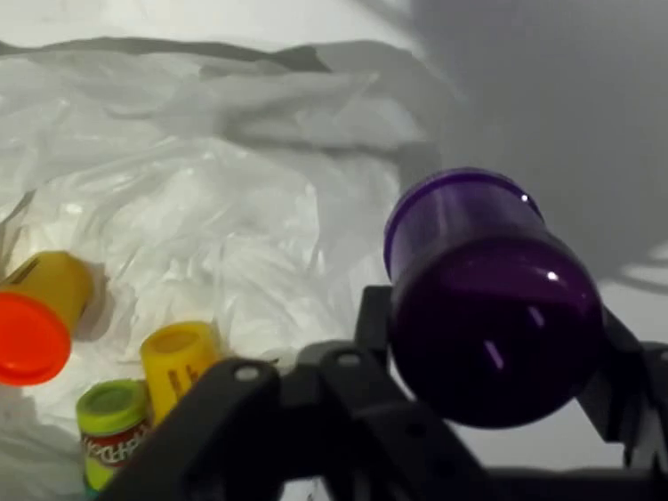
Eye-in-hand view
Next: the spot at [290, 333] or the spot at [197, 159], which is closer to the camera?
The spot at [197, 159]
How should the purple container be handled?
Grip it gently and evenly around its sides so that it doesn't slip or get squashed.
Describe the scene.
A black gripper is at a shiny purple container on the right. At the lower left are small tubs in yellow, orange and green, resting on or near crumpled white plastic. The surface beneath is pale, with soft shadows across it.
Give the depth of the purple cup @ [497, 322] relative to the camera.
12.9 cm
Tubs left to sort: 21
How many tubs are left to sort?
There are 21 tubs left to sort.
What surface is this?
A white surface partly covered by crinkled white plastic.
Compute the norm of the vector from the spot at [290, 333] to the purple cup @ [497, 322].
24.1 cm
